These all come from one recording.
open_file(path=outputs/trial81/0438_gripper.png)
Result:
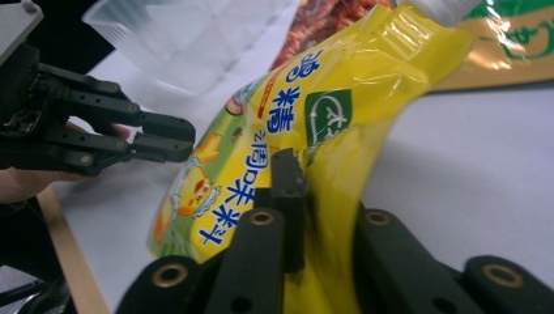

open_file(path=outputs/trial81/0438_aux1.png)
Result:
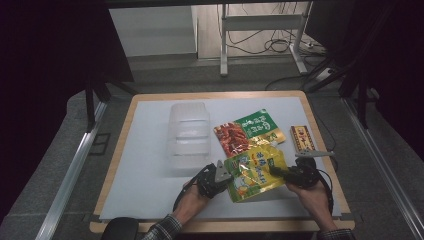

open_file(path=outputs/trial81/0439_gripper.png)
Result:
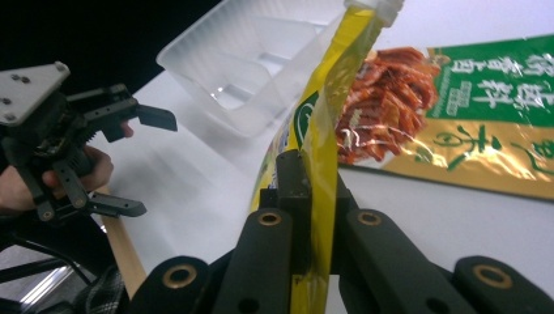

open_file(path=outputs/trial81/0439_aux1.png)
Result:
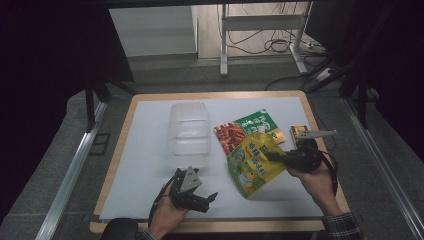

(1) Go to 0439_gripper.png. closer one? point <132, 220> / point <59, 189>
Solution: That would be point <59, 189>.
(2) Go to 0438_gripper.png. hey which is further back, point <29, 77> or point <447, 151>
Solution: I think point <29, 77>.
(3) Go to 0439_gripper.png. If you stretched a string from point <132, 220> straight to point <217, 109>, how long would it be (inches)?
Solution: Around 6.3 in.
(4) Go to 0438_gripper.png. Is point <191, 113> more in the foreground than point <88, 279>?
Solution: no
